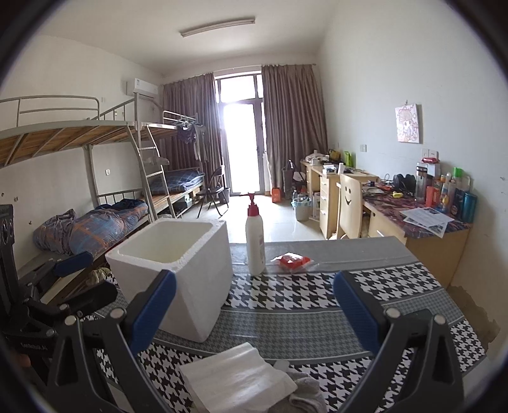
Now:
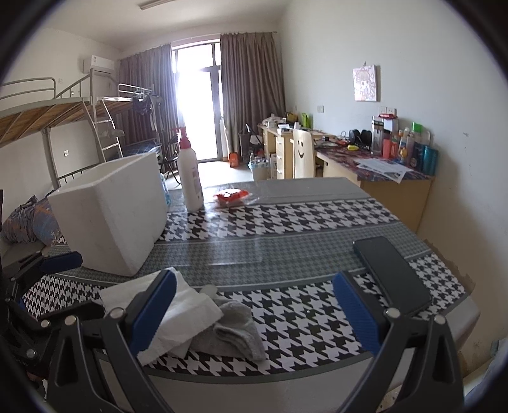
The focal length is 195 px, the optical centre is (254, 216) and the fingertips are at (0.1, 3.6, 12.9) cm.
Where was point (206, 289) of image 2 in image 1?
[280, 364]
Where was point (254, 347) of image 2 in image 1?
[321, 412]
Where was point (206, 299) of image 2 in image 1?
[285, 376]
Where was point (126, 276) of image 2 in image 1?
[195, 341]
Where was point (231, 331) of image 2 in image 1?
[304, 401]
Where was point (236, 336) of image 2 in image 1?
[307, 403]
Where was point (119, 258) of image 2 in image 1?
[192, 329]
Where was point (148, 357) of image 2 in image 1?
out of view
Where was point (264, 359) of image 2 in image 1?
out of view
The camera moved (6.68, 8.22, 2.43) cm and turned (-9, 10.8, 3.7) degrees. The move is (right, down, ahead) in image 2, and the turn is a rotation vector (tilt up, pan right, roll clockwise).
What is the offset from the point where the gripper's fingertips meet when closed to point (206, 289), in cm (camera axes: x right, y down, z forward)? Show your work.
In image 1: (280, 364)
Lens distortion: too large to triangulate
Estimated depth ~ 23.2 cm
Right of the camera ~ -6.1 cm
Down from the camera ~ 9.4 cm
From the fingertips = (right, down, depth) - fingertips = (-6.1, 9.4, 23.2) - (0.1, 3.6, 12.9) = (-6.2, 5.8, 10.3) cm
If I closed now, would that point be between the fingertips? no
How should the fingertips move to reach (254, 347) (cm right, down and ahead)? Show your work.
In image 1: (321, 412)
Lens distortion: too large to triangulate
Estimated depth ~ 15.8 cm
Right of the camera ~ 0.0 cm
Down from the camera ~ 12.7 cm
From the fingertips = (right, down, depth) - fingertips = (0.0, 12.7, 15.8) - (0.1, 3.6, 12.9) = (-0.1, 9.1, 2.9) cm
If I closed now, would that point be between the fingertips? no
